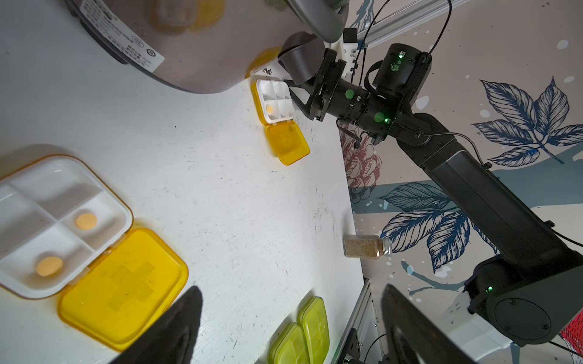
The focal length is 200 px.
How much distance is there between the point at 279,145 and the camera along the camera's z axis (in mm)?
355

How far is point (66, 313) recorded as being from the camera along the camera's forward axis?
0.138m

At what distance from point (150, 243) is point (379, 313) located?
784mm

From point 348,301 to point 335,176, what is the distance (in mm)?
314

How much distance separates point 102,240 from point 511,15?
2.633 ft

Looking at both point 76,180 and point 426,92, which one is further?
point 426,92

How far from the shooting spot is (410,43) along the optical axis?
57.6 cm

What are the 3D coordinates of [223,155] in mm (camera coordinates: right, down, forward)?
(-87, -28, 269)

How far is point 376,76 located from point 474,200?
22.1cm

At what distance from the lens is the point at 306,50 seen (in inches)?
6.97

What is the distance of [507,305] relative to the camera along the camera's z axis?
0.256 m

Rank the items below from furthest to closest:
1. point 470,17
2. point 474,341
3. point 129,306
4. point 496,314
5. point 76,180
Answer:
point 470,17
point 474,341
point 496,314
point 129,306
point 76,180

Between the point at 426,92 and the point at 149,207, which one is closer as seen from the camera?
the point at 149,207

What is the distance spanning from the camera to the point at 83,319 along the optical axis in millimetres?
146

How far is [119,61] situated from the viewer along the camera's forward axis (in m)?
0.185

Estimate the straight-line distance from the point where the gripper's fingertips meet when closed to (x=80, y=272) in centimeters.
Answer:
15.4

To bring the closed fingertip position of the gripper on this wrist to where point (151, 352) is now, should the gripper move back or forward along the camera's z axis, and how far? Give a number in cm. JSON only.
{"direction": "back", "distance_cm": 3.4}

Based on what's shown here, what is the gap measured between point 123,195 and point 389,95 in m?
0.362

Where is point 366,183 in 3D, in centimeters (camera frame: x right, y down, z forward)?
(25.4, 1.9, 67.7)

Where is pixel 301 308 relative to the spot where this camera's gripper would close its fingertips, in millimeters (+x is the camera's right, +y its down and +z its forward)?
(21, 169, 273)

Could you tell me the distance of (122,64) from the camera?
0.187m

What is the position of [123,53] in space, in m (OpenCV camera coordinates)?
(-0.129, -0.090, 0.158)

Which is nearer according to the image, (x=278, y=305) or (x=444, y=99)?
(x=278, y=305)

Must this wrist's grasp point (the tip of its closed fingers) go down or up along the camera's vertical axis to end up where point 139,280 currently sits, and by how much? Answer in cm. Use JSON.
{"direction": "down", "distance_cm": 3.2}

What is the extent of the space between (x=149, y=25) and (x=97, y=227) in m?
0.140

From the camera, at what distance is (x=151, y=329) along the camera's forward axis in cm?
6.9

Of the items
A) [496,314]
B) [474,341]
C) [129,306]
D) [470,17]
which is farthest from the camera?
[470,17]
